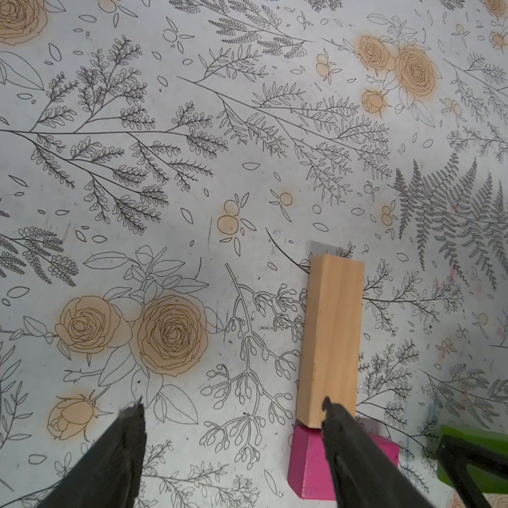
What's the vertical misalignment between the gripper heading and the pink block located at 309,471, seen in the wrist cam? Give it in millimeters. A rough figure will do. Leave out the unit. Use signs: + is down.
71
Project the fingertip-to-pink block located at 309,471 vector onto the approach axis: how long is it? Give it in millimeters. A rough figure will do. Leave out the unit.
21
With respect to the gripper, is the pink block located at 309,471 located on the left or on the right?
right
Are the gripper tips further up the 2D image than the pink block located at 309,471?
yes
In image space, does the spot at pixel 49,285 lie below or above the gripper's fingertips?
above
